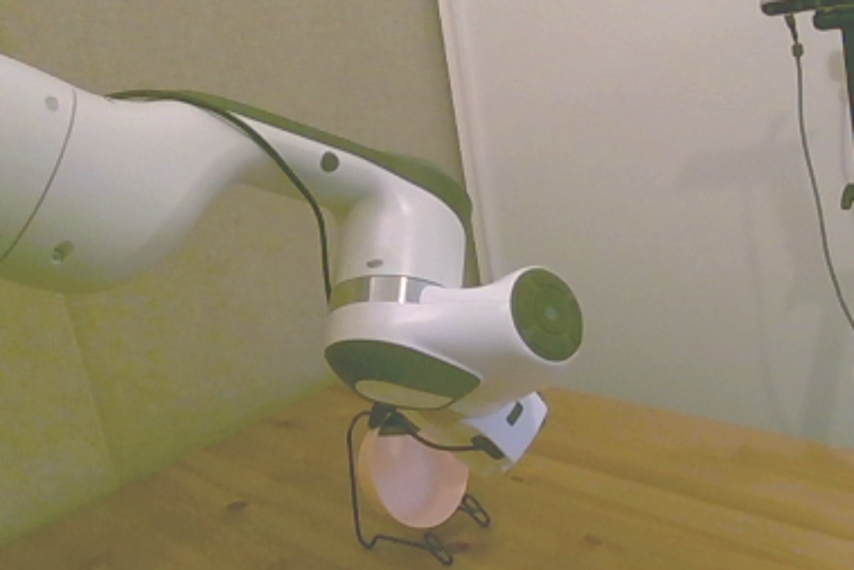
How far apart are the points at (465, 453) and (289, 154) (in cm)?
34.7
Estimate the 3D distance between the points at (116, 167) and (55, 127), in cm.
3.3
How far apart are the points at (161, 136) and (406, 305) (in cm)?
19.2
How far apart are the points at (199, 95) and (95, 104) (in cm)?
7.9
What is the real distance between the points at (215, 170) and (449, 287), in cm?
18.4
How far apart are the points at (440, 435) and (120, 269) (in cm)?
39.1
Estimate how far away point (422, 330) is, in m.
0.59
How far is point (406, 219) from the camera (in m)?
0.63
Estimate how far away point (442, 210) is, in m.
0.64
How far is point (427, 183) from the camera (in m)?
0.64
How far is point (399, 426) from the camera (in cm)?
84.9
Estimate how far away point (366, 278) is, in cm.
60.6
